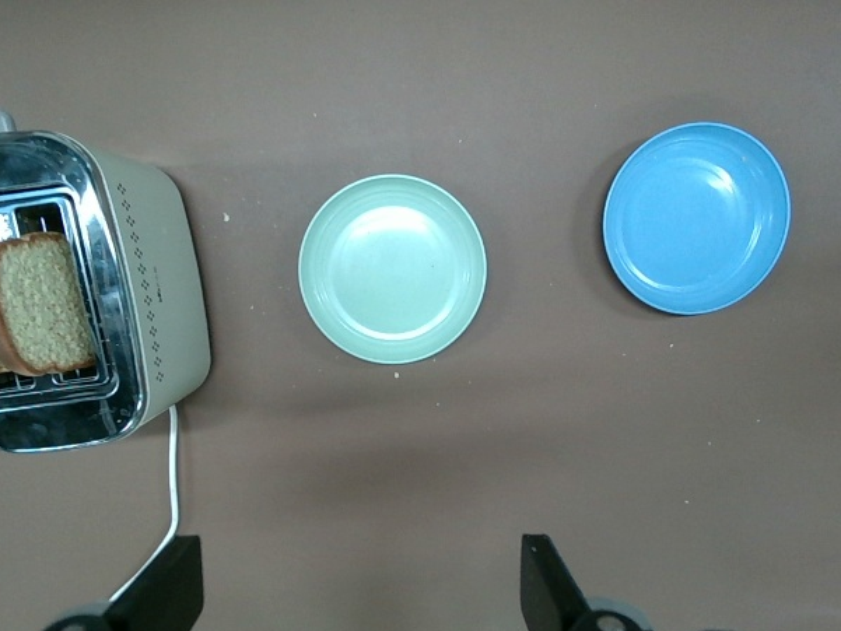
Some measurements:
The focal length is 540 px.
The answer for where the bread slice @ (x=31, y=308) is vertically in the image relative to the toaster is down.
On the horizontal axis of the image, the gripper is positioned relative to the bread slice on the right.
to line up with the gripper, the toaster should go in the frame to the right.
